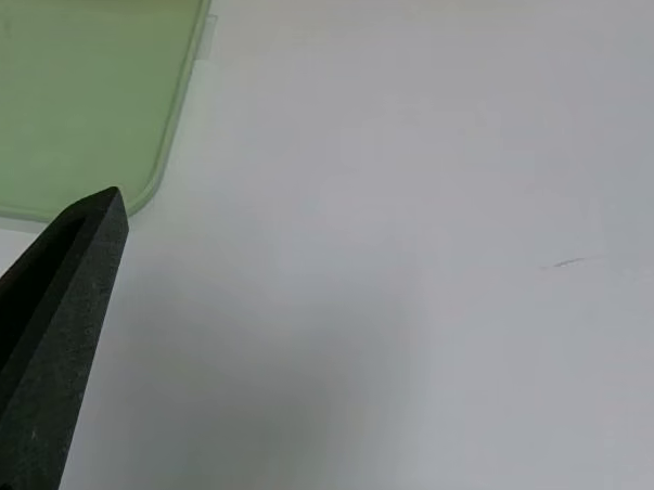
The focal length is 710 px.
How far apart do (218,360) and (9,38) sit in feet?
0.685

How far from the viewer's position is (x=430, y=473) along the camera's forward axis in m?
0.294

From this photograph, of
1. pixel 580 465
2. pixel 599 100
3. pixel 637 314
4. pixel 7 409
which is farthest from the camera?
pixel 599 100

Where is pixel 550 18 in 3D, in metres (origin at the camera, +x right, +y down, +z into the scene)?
(0.124, -0.126, 0.390)

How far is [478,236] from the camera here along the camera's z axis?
13.25 inches

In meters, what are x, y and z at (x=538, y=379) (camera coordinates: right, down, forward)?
(0.093, 0.060, 0.310)

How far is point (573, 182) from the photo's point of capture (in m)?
0.349

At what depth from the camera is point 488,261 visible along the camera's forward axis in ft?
1.088

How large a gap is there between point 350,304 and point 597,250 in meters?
0.121

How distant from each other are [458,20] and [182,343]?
9.01 inches

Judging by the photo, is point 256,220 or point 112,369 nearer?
point 112,369

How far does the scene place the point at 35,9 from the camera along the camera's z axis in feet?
1.243

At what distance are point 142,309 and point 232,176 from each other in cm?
7.8

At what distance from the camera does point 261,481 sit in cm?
29.1

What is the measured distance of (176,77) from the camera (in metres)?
0.365

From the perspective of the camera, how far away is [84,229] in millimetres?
104

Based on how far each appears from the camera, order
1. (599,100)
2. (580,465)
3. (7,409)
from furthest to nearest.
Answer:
1. (599,100)
2. (580,465)
3. (7,409)

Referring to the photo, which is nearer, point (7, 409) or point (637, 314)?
point (7, 409)

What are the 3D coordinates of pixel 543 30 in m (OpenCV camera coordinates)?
(0.120, -0.118, 0.387)

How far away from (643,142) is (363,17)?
0.162 meters

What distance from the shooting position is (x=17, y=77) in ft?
1.188

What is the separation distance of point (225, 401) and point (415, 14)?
0.761 ft

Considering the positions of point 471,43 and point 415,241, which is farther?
point 471,43
